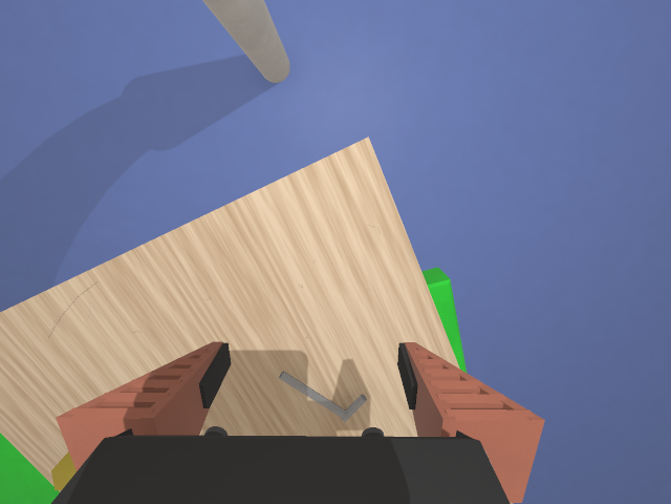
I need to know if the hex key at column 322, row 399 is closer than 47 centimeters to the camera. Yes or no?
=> yes
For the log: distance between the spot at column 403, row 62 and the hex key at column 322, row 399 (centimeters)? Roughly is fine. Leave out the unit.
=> 98
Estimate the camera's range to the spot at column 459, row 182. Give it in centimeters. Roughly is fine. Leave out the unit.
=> 102
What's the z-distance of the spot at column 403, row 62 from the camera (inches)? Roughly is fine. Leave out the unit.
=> 36
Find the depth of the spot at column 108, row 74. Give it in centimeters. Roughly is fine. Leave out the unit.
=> 91
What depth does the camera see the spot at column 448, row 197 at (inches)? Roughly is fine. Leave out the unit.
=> 41
